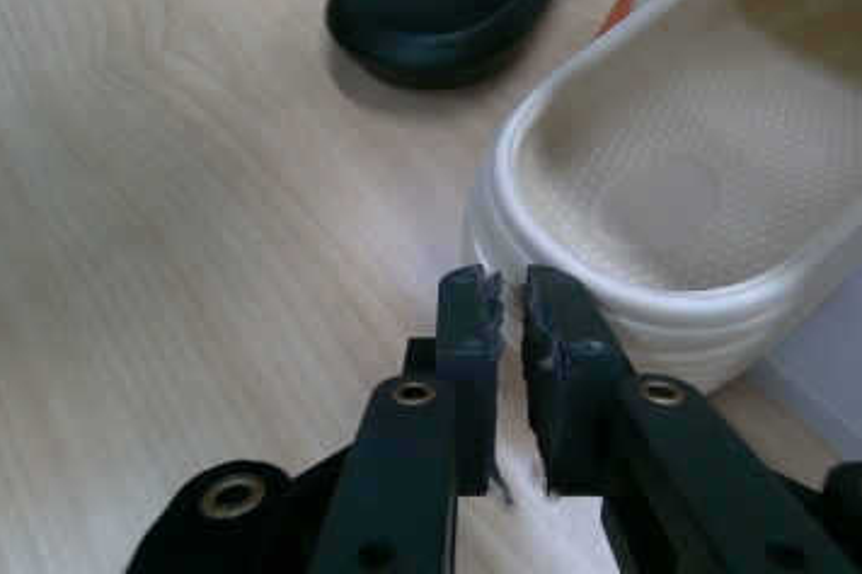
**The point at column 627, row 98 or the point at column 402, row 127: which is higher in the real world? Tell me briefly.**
The point at column 627, row 98 is higher.

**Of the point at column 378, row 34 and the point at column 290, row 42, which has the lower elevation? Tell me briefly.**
It's the point at column 290, row 42.

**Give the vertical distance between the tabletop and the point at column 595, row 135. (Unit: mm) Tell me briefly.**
It's 28 mm up.

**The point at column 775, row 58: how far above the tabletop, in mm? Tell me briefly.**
Its height is 28 mm.

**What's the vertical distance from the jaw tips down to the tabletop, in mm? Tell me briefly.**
I'd estimate 50 mm.

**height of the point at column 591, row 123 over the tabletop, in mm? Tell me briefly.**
It's 29 mm up.

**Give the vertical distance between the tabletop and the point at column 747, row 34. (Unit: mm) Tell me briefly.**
Its height is 29 mm.

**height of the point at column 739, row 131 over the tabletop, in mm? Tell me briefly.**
Its height is 26 mm.

